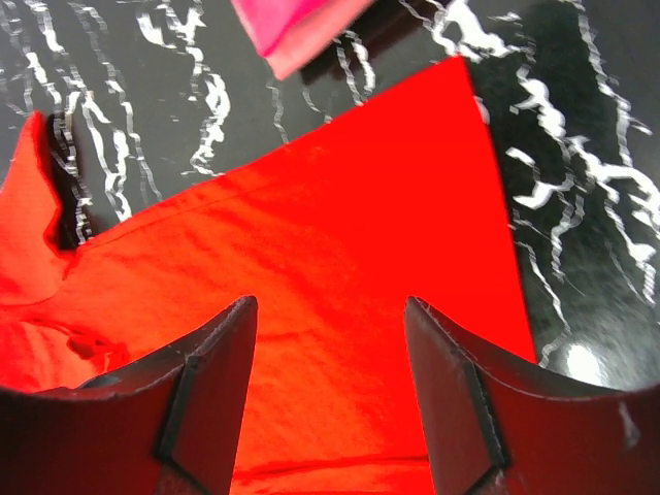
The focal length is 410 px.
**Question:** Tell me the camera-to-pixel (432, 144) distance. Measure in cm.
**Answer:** around 20.8 centimeters

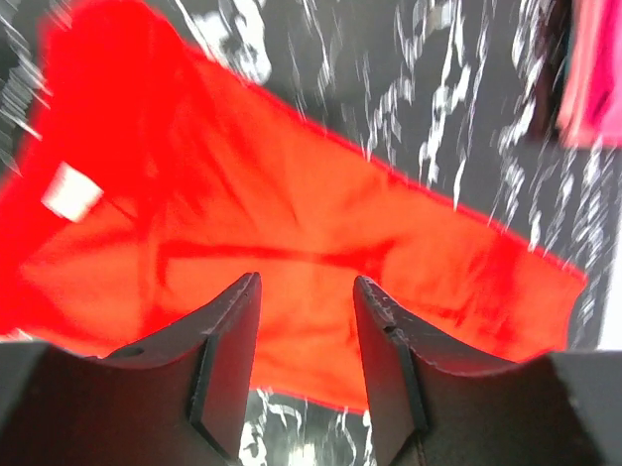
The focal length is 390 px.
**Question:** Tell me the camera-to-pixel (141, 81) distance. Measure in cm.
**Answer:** around 25.3 centimeters

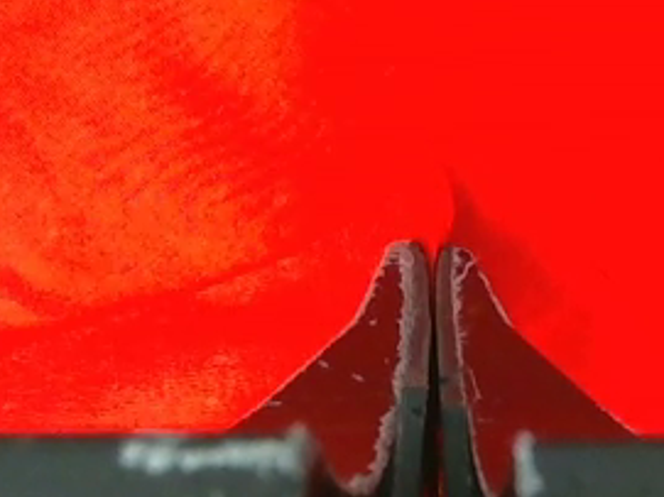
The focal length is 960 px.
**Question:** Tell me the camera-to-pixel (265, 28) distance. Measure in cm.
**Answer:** around 15.6 centimeters

